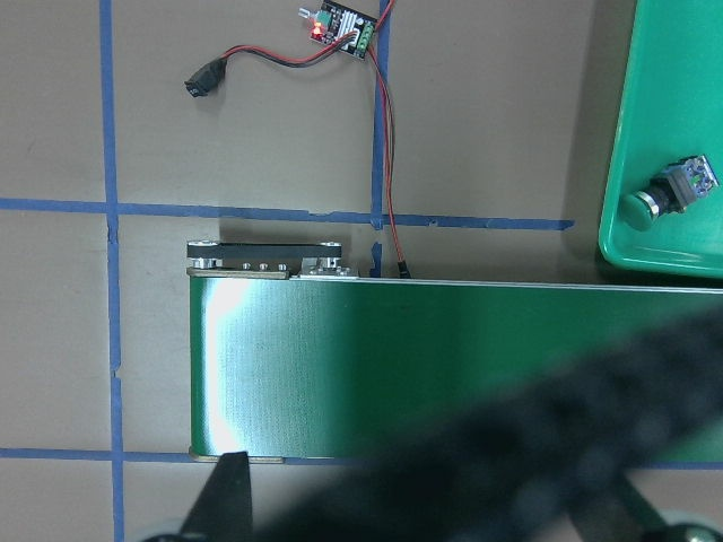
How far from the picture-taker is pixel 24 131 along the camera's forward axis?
461 millimetres

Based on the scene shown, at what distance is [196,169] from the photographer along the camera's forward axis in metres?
0.47

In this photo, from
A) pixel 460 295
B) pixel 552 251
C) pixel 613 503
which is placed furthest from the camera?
pixel 552 251

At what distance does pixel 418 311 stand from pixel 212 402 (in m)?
0.18

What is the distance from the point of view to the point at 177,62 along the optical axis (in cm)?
45.7

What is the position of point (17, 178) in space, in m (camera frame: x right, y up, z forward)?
(-0.310, 0.084, 0.466)

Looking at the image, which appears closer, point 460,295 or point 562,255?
point 460,295

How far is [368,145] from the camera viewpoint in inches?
18.63

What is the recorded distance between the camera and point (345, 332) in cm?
42.3

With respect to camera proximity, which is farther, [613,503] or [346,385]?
[346,385]

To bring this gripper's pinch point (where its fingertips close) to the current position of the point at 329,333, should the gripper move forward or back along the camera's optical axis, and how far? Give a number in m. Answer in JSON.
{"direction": "forward", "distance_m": 0.262}

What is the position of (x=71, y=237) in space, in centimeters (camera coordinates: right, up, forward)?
(-26.6, 3.2, 47.5)

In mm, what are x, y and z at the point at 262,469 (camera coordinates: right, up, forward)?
(-99, -191, 511)

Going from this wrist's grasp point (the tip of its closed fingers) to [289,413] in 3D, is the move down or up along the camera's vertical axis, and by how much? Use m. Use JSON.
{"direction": "down", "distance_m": 0.058}

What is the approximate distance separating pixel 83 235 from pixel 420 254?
0.31 m

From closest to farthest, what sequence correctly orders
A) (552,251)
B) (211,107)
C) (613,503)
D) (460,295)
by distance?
(613,503) → (460,295) → (211,107) → (552,251)

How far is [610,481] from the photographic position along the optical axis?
126mm

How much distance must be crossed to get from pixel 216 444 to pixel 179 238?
0.607 ft

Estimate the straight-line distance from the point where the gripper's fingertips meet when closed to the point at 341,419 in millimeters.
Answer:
281

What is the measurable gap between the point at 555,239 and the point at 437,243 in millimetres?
111

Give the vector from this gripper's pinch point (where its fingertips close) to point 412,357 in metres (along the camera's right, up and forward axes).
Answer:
(0.027, -0.011, 0.267)

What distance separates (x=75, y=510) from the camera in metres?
0.51

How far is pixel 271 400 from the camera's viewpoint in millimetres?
427

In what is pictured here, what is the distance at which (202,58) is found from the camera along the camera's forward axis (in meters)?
0.46

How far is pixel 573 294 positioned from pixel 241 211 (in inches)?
11.65

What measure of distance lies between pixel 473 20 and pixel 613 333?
0.969 ft

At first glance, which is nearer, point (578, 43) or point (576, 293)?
point (576, 293)
